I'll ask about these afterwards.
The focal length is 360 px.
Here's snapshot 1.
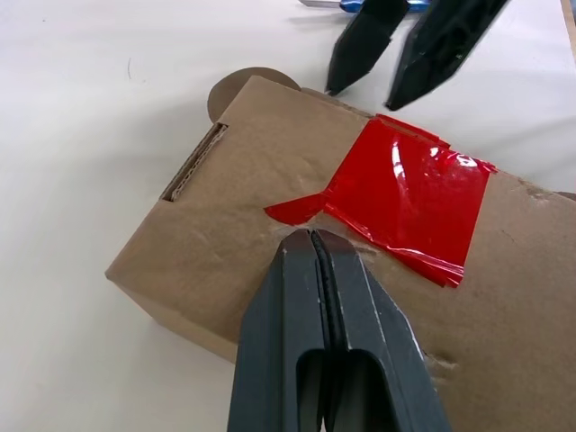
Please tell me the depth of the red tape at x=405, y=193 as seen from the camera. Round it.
The camera is 0.12 m from the red tape at x=405, y=193.

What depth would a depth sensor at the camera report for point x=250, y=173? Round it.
That's 0.12 m.

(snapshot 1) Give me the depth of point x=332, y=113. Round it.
I'd estimate 0.13 m.

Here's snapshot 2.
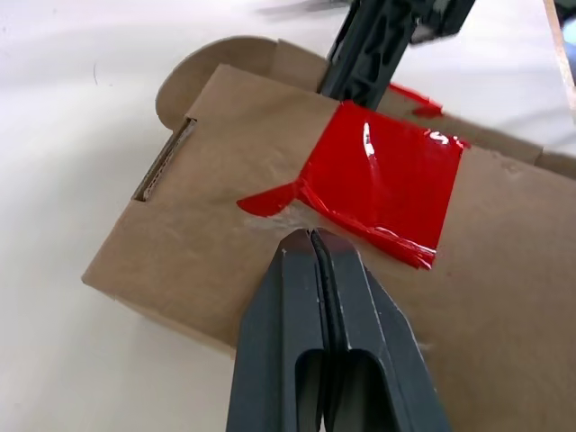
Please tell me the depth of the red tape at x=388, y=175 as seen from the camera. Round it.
Depth: 0.11 m.

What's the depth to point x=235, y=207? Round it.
Around 0.11 m.

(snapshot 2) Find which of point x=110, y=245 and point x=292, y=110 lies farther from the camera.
point x=292, y=110

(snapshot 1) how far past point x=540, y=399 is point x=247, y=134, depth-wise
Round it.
It's 0.03 m deeper.

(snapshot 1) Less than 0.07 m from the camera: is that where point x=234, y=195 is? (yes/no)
No.

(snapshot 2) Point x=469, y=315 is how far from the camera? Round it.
About 0.09 m from the camera.

